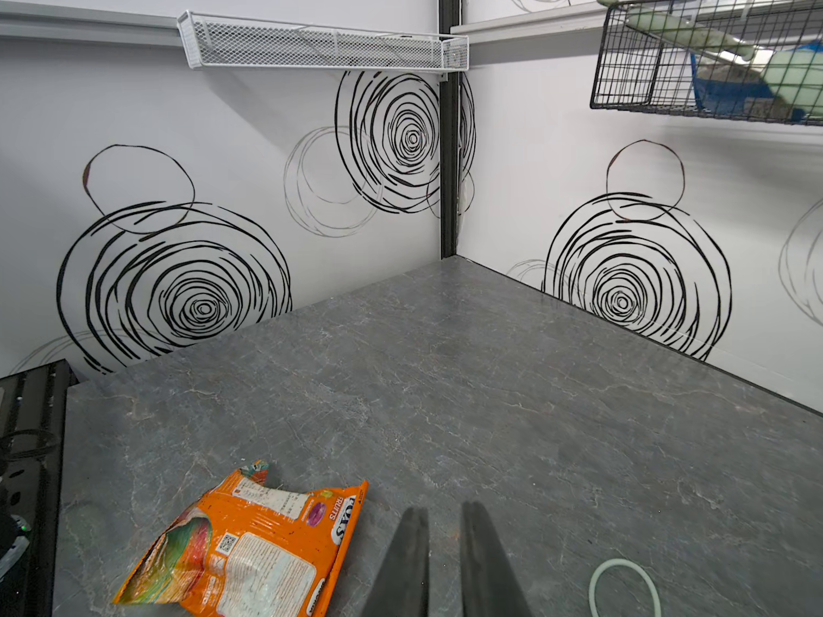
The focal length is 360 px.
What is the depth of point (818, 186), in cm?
42.7
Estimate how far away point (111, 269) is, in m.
0.531
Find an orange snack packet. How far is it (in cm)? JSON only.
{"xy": [245, 560], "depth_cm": 26.1}
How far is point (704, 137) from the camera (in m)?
0.499
